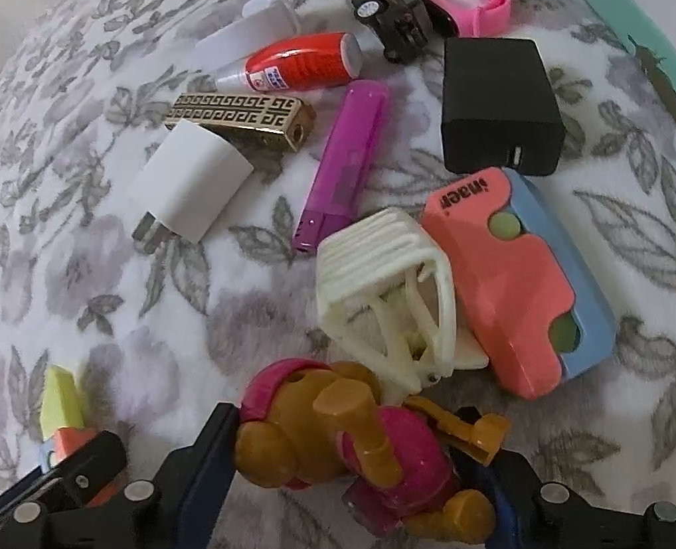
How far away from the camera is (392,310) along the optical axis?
0.305 ft

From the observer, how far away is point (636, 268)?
0.376 feet

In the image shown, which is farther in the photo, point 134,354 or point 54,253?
point 54,253

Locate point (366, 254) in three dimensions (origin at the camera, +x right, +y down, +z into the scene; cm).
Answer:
(0.7, -0.5, 10.3)

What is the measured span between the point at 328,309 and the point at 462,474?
0.176 feet

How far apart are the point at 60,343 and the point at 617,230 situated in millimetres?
262

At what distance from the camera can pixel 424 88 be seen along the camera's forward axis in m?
0.163

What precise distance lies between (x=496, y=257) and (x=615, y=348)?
5.3cm

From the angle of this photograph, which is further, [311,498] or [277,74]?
[277,74]

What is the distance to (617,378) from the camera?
0.106 m

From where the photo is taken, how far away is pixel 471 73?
12.7 centimetres

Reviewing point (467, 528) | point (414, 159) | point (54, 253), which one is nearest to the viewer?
point (467, 528)

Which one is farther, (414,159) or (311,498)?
(414,159)

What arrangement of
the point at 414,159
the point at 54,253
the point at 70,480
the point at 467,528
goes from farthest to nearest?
the point at 54,253 > the point at 414,159 > the point at 70,480 > the point at 467,528

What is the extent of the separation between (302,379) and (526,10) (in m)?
0.207

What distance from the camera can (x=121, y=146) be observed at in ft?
0.708

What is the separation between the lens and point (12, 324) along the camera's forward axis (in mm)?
204

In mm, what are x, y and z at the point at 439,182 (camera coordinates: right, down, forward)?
(38, -34, 147)

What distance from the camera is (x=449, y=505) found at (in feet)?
0.255

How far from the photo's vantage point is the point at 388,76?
171 millimetres

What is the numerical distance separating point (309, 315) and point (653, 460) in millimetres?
132

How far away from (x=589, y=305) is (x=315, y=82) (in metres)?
0.144

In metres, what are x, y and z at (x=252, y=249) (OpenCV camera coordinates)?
(-0.034, -0.010, 0.161)
